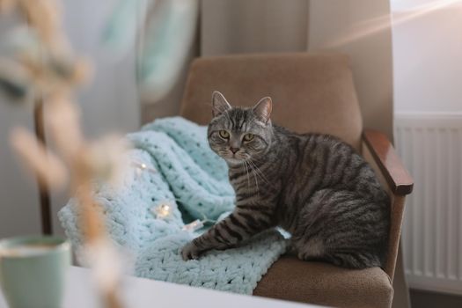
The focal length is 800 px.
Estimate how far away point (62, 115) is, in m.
0.845
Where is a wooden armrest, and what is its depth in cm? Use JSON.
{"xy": [388, 162], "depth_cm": 164.8}
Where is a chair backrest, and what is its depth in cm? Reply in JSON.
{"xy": [286, 86], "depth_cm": 200.8}
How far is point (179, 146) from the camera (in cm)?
186.9
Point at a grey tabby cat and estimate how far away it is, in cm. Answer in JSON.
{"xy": [296, 190], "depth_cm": 164.8}
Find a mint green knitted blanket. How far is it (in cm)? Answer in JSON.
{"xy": [188, 201], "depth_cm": 179.2}
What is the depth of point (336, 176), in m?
1.644
